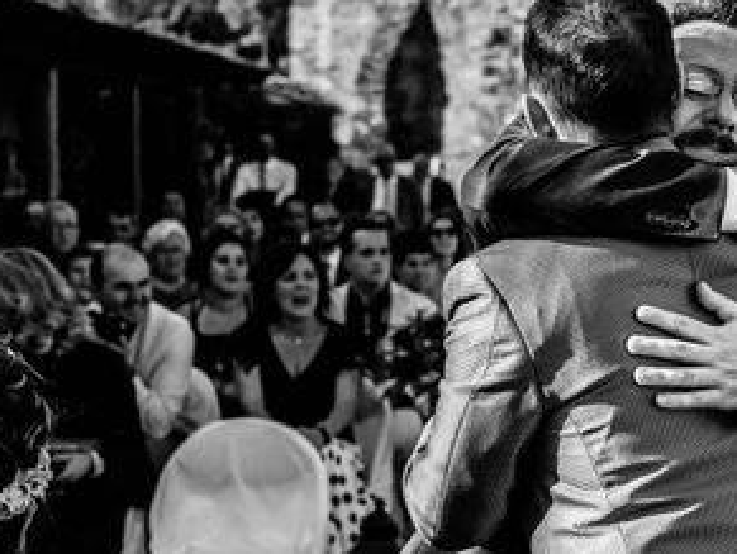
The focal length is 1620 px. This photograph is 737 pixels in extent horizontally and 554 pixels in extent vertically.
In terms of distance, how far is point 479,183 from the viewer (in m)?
2.21

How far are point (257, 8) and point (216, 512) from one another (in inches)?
1935

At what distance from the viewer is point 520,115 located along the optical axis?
237 centimetres

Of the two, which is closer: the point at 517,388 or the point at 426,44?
the point at 517,388

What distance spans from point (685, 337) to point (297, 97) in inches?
1155

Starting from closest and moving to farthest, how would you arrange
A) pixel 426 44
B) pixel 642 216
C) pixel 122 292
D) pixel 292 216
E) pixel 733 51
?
pixel 642 216 → pixel 733 51 → pixel 122 292 → pixel 292 216 → pixel 426 44

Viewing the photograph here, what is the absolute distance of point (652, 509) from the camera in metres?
2.14

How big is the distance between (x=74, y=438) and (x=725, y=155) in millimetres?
3273

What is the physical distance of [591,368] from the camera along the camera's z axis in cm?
215

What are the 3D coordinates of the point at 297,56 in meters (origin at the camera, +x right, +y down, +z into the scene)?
(-1.50, -4.64, 34.35)

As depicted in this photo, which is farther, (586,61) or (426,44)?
(426,44)

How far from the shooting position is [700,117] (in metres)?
2.55

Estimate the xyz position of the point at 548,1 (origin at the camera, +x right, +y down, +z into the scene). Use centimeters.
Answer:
(24, -37, 219)

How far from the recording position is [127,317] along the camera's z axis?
21.4 feet

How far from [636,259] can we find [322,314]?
467cm

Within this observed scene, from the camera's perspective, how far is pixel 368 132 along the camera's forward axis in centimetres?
3238

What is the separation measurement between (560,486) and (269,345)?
4.34 metres

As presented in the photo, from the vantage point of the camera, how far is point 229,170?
23.1m

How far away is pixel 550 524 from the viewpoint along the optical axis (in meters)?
2.21

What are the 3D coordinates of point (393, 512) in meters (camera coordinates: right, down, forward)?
(0.10, 0.91, 6.28)

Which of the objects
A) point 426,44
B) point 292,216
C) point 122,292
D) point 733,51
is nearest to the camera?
point 733,51

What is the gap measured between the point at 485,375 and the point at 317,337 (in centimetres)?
435
